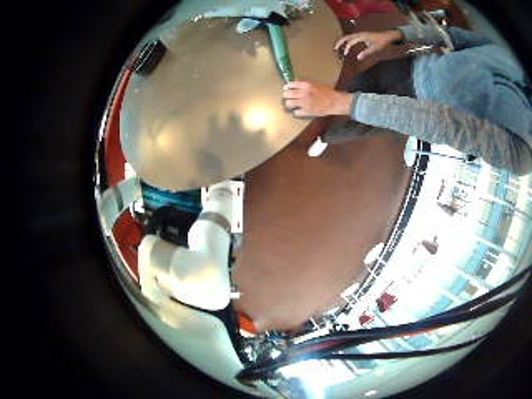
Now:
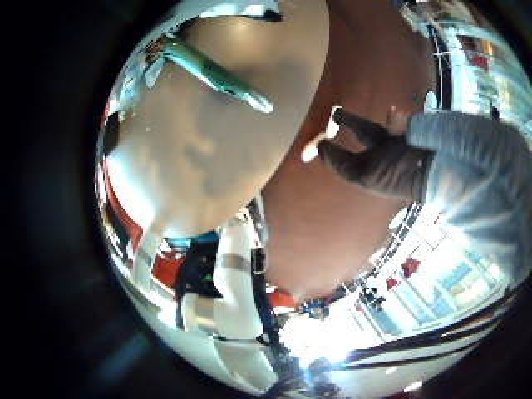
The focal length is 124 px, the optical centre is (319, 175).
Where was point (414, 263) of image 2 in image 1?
[390, 298]
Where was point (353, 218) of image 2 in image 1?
[329, 245]
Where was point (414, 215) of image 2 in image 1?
[390, 250]
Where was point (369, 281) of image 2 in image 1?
[340, 318]
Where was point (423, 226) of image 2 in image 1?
[399, 260]
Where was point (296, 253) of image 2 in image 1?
[265, 274]
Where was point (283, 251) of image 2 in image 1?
[253, 270]
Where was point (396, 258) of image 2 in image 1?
[370, 293]
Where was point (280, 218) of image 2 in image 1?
[255, 231]
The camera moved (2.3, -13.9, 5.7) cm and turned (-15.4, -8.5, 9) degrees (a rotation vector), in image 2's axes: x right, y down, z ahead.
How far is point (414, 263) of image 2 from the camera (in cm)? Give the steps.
In image 1: (390, 298)
Lens distortion: too large to triangulate
Depth ~ 199.8 cm
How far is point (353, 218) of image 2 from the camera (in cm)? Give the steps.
In image 1: (329, 245)
Lens distortion: too large to triangulate
Depth ~ 168.1 cm
